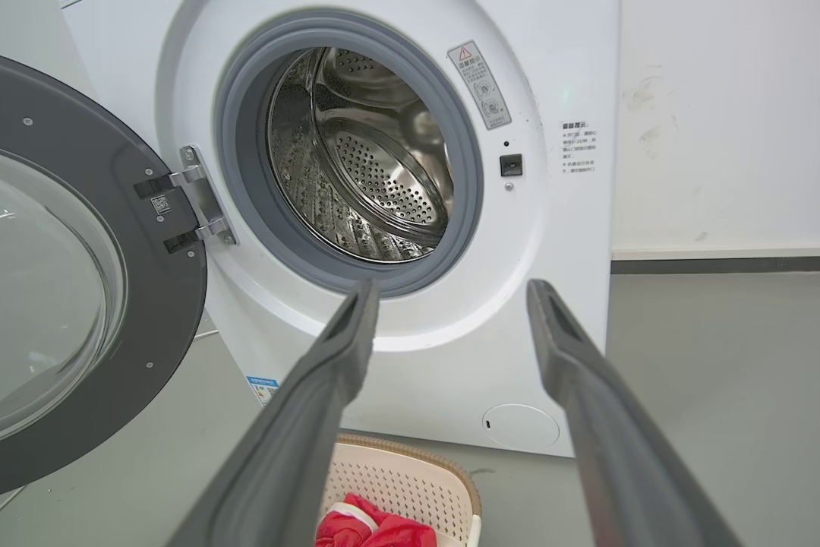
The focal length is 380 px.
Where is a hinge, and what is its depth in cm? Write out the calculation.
Location: (190, 179)
Edges: (179, 155), (213, 235)
Size in pixels = √((213 − 179)² + (235 − 155)²) = 87 px
Actual size ≈ 11.2 cm
Distance = focal length × actual size / size in pixels = 380 × 11.2 / 87 = 48.9 cm
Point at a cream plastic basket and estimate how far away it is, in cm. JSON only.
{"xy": [406, 479], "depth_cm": 51.3}
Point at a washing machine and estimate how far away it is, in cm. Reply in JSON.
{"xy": [325, 145], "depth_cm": 82.3}
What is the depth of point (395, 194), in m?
0.841
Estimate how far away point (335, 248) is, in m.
0.598
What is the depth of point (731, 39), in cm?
72.3
